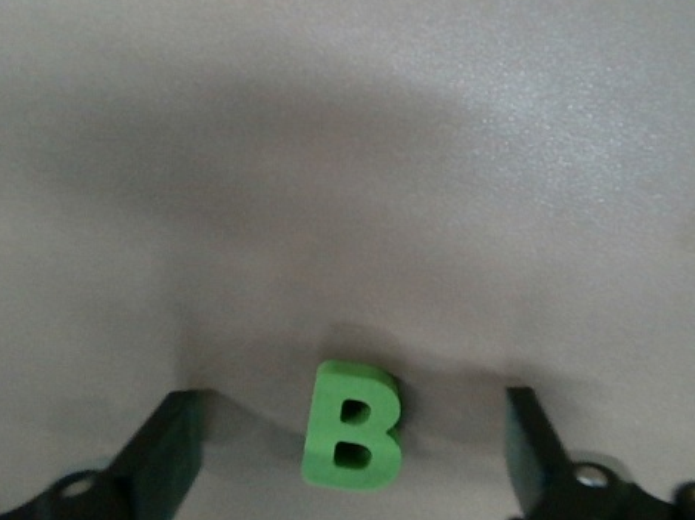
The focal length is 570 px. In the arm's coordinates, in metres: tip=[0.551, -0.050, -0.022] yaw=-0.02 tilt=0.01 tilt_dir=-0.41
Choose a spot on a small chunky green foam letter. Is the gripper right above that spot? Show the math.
Small chunky green foam letter: at (352, 448)
Going straight down, the gripper lands at: (352, 404)
Gap right in the picture: about 0.001 m
Gap up in the picture: about -0.004 m
Picture right, in the arm's axes = (cos(yaw), sin(yaw)) = (cos(-0.02), sin(-0.02)) = (1.000, -0.020)
Picture up, in the arm's axes = (-sin(yaw), cos(yaw)) = (0.020, 1.000)
Move = gap right * picture right + gap up * picture up = 0.001 * (1.000, -0.020) + (-0.004) * (0.020, 1.000) = (0.001, -0.004) m
Goal = tip + move = (0.551, -0.050) + (0.001, -0.004) = (0.552, -0.054) m
Distance to move = sqrt(0.001^2 + (-0.004)^2) = 0.004 m
Lined up (within 0.02 m)? 0.004 < 0.02, so yes
